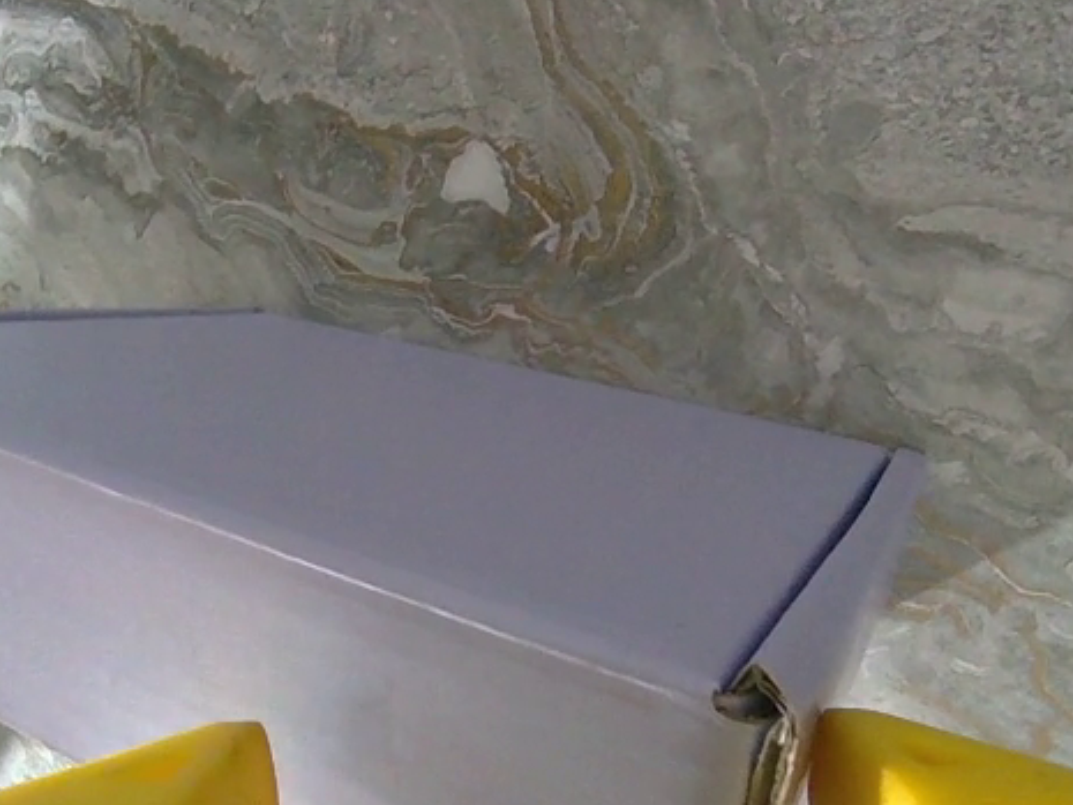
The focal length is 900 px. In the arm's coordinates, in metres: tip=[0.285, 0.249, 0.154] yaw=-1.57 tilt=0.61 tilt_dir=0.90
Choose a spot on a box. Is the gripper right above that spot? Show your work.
Box: at (536, 619)
Where the gripper would land: (541, 759)
Offset right in the picture ~ 0.000 m
Offset up in the picture ~ 0.014 m
Picture right, in the arm's axes = (cos(yaw), sin(yaw)) = (cos(-1.57), sin(-1.57)) = (0.001, -1.000)
Picture up, in the arm's axes = (-sin(yaw), cos(yaw)) = (1.000, 0.001)
Move = offset right * picture right + offset up * picture up = 0.000 * (0.001, -1.000) + 0.014 * (1.000, 0.001) = (0.014, 0.000) m
Goal = tip + move = (0.285, 0.249) + (0.014, 0.000) = (0.299, 0.249) m
Length of the move = sqrt(0.014**2 + 0.000**2) = 0.014 m
Lined up (within 0.02 m)? 0.014 < 0.02, so yes
